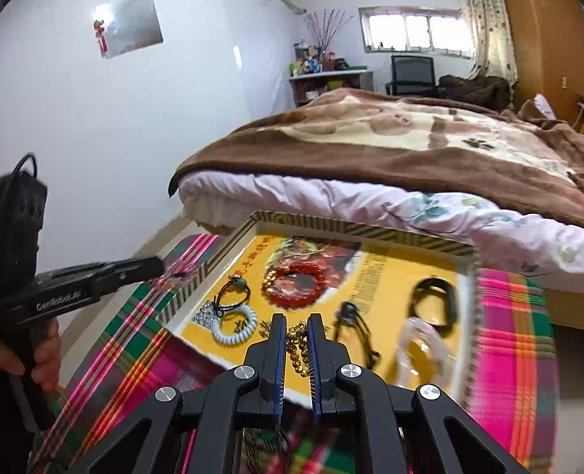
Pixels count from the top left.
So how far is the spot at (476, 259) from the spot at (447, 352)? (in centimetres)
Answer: 13.7 cm.
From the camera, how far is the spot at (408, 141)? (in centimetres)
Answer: 77.7 cm.
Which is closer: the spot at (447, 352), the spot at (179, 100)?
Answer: The spot at (447, 352).
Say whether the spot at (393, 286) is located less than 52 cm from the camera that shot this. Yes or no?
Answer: Yes.
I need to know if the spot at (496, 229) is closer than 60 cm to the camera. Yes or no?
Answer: Yes.
